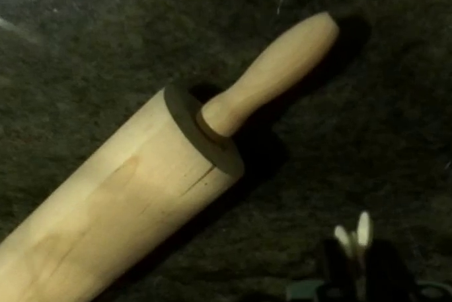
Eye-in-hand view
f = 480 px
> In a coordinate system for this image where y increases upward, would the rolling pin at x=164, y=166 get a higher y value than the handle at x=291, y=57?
No.
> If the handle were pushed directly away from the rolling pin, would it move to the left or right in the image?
Right.
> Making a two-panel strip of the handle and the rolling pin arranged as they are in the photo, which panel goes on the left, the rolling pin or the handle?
The rolling pin.
